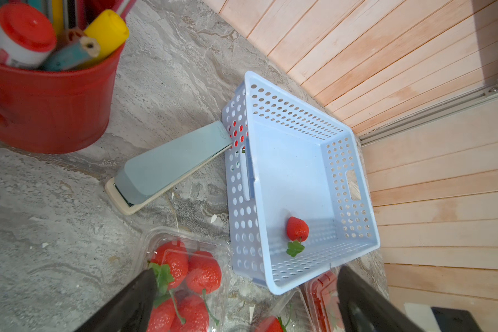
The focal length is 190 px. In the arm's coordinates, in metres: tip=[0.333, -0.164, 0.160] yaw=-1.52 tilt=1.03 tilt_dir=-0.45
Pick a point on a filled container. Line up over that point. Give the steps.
Filled container: at (186, 281)
Where the gripper would land: (173, 264)
Offset right in the image ≈ 0.016 m
Offset up in the image ≈ -0.015 m
Image right, in the arm's axes = (cos(yaw), sin(yaw)) = (cos(-1.52), sin(-1.52)) = (0.051, -0.999)
Image up, in the arm's axes = (-sin(yaw), cos(yaw)) = (0.999, 0.051)
Move = offset right × image right + offset up × image up = 0.016 × (0.051, -0.999) + (-0.015) × (0.999, 0.051) = (-0.014, -0.017) m
Target = tip + move = (0.333, -0.164) + (-0.014, -0.017) = (0.319, -0.181) m
Distance to move = √((-0.014)² + (-0.017)²) = 0.022 m
Already lined up (within 0.02 m)? 0.022 ≥ 0.02, so no
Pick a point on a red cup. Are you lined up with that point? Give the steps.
Red cup: at (47, 109)
Where the gripper would land: (173, 264)
Offset right in the image ≈ -0.104 m
Offset up in the image ≈ 0.086 m
Image right, in the arm's axes = (cos(yaw), sin(yaw)) = (cos(-1.52), sin(-1.52)) = (0.051, -0.999)
Image up, in the arm's axes = (-sin(yaw), cos(yaw)) = (0.999, 0.051)
Move = offset right × image right + offset up × image up = -0.104 × (0.051, -0.999) + 0.086 × (0.999, 0.051) = (0.081, 0.108) m
Target = tip + move = (0.333, -0.164) + (0.081, 0.108) = (0.414, -0.056) m
Distance to move = √(0.081² + 0.108²) = 0.135 m
Lined up (within 0.02 m)? 0.135 ≥ 0.02, so no
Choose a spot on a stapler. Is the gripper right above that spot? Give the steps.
Stapler: at (169, 163)
Where the gripper would land: (173, 264)
Offset right in the image ≈ -0.023 m
Offset up in the image ≈ 0.080 m
Image right, in the arm's axes = (cos(yaw), sin(yaw)) = (cos(-1.52), sin(-1.52)) = (0.051, -0.999)
Image up, in the arm's axes = (-sin(yaw), cos(yaw)) = (0.999, 0.051)
Move = offset right × image right + offset up × image up = -0.023 × (0.051, -0.999) + 0.080 × (0.999, 0.051) = (0.079, 0.027) m
Target = tip + move = (0.333, -0.164) + (0.079, 0.027) = (0.412, -0.137) m
Distance to move = √(0.079² + 0.027²) = 0.083 m
Lined up (within 0.02 m)? 0.083 ≥ 0.02, so no
